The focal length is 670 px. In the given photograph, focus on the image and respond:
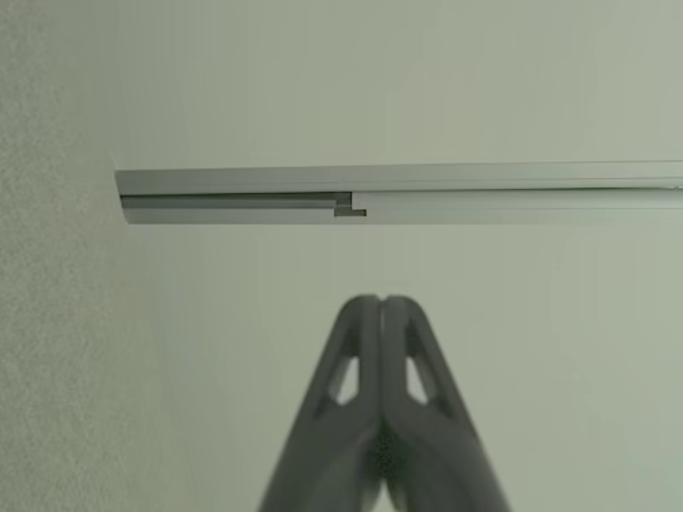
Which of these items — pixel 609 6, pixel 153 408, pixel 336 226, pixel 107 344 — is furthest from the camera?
pixel 336 226

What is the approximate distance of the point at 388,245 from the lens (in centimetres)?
75.6

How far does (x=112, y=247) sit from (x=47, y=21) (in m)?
0.130

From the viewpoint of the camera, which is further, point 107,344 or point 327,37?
point 327,37

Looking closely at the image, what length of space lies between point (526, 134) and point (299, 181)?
24.2 cm

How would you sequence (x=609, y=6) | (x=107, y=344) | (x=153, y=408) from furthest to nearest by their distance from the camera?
(x=609, y=6), (x=153, y=408), (x=107, y=344)

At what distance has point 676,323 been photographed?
30.40 inches

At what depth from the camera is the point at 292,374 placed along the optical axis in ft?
2.761

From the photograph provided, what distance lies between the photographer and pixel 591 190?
711 millimetres

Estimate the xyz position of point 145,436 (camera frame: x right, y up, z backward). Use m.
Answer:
(-0.124, -0.115, -0.445)

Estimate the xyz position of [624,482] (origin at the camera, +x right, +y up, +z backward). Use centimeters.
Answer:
(38.8, -30.8, -88.8)

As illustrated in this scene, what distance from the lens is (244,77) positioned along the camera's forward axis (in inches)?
26.83

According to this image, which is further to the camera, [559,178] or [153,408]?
[559,178]

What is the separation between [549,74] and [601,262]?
22.5 cm

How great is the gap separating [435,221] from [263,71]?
238 millimetres

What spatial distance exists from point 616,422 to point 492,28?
0.522m

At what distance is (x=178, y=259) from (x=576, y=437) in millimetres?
549

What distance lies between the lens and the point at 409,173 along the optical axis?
713 mm

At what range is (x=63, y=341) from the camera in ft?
1.102

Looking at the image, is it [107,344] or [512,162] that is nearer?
[107,344]

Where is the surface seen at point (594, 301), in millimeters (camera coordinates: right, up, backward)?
(297, -52, -767)

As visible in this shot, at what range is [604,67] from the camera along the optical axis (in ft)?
2.112

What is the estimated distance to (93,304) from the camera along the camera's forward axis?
14.87 inches
